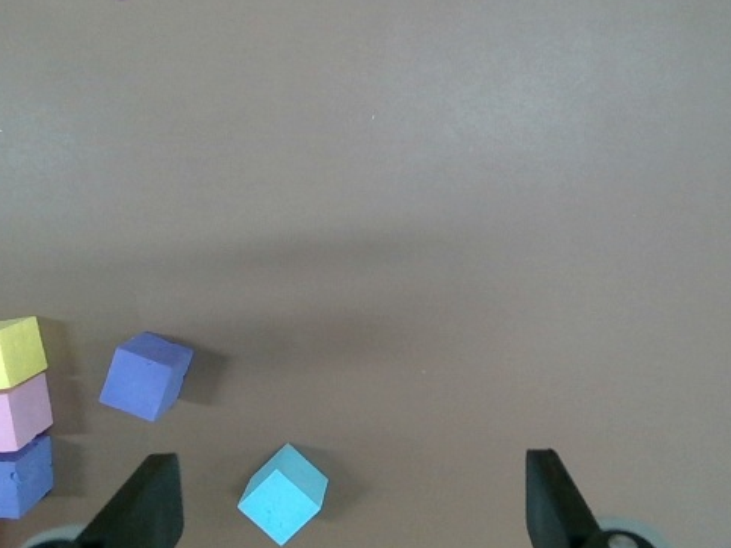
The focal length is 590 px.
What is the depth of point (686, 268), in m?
0.588
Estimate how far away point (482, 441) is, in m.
0.622
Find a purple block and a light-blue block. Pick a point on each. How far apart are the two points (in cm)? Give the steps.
Purple block: at (2, 420), depth ~ 57.3 cm
Light-blue block: at (285, 492), depth ~ 57.7 cm
Offset across the image ~ 28.9 cm
Depth offset = 57.7 - 57.3 = 0.4 cm
Straight-line distance = sqrt(offset across the image**2 + depth offset**2) = sqrt(28.9**2 + 0.4**2) = 28.9 cm
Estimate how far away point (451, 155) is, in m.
0.582
